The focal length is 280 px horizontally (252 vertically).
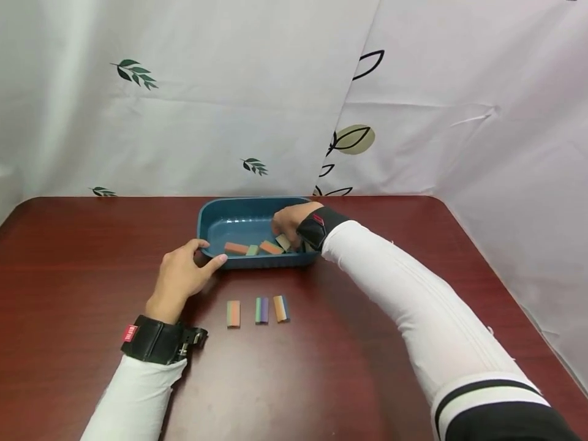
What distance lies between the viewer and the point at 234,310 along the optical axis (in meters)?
0.459

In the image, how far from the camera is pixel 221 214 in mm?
584

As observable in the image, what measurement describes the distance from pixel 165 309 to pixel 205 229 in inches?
9.04

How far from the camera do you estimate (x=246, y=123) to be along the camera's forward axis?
0.528 metres

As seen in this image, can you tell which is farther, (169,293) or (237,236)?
(237,236)

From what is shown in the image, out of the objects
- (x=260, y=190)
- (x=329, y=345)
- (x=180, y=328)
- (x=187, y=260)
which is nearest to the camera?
(x=180, y=328)

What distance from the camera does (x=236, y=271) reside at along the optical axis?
1.739 ft

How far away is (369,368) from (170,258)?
358 millimetres

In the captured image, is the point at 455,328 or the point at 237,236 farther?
the point at 237,236

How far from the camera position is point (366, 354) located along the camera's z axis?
46.3 centimetres

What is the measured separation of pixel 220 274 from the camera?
51.8 cm

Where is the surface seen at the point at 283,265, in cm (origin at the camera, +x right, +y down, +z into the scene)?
(-2.0, 9.5, 53.4)

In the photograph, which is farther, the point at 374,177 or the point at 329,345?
the point at 374,177

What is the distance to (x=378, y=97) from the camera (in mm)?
538

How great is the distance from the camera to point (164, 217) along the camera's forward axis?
2.195 ft

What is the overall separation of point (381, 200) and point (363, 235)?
38.6 cm

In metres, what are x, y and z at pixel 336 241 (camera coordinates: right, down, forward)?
(0.057, 0.032, 0.387)

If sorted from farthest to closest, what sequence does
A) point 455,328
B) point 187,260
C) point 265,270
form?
1. point 265,270
2. point 187,260
3. point 455,328

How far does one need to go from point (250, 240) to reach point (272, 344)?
219mm

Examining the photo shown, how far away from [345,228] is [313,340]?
0.220 metres

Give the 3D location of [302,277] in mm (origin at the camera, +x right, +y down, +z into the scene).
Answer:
(15, 122, 550)

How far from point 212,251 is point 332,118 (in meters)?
0.361

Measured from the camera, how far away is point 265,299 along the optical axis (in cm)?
48.5
